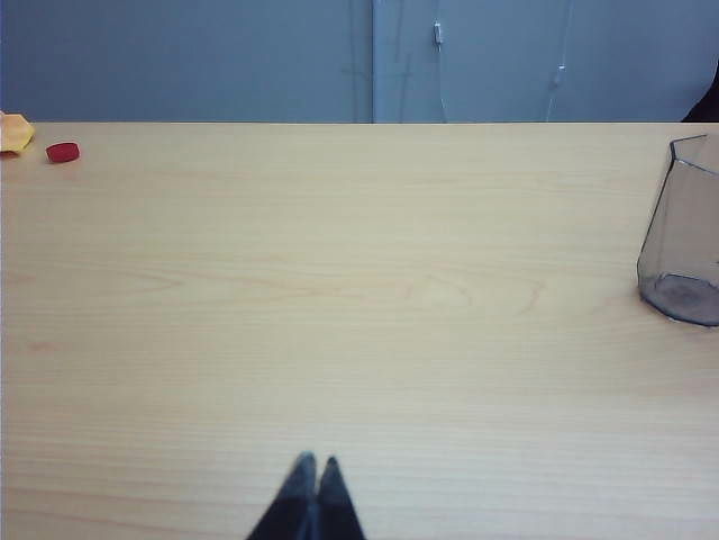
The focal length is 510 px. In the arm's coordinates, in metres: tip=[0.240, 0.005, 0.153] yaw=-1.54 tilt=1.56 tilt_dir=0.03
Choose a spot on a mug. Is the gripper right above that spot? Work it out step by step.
Mug: at (684, 236)
Where the gripper would land: below the picture
Error right in the picture ≈ 0.195 m
Error up in the picture ≈ 0.215 m
Picture right, in the arm's axes = (cos(yaw), sin(yaw)) = (cos(-1.54), sin(-1.54)) = (0.031, -1.000)
Picture up, in the arm's axes = (-sin(yaw), cos(yaw)) = (1.000, 0.031)
Move = error right × picture right + error up × picture up = 0.195 × (0.031, -1.000) + 0.215 × (1.000, 0.031) = (0.221, -0.188) m
Goal = tip + move = (0.240, 0.005) + (0.221, -0.188) = (0.461, -0.183) m
Distance to move = √(0.221² + (-0.188)²) = 0.290 m
Lined up (within 0.02 m)? 0.290 ≥ 0.02, so no
